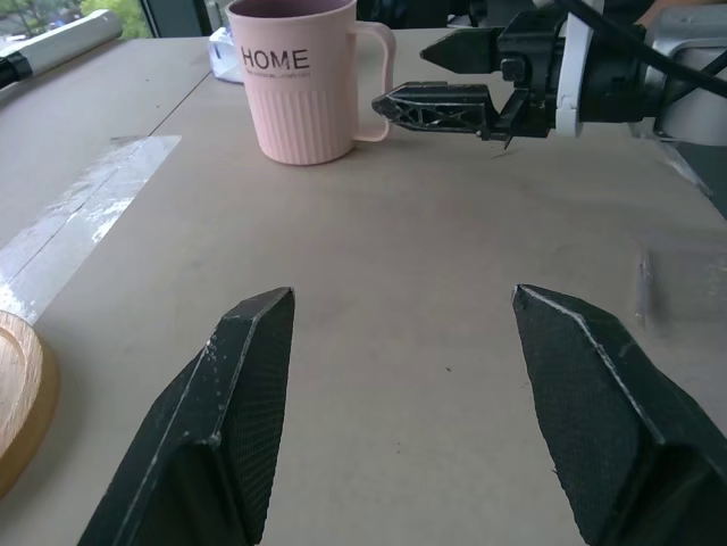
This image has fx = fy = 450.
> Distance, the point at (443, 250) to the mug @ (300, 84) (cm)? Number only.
14.2
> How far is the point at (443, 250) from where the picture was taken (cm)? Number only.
25.4
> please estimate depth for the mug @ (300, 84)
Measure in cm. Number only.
28.6
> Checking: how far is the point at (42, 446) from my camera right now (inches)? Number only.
7.2
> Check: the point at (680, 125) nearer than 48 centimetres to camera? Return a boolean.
True
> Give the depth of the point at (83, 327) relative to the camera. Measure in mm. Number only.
232
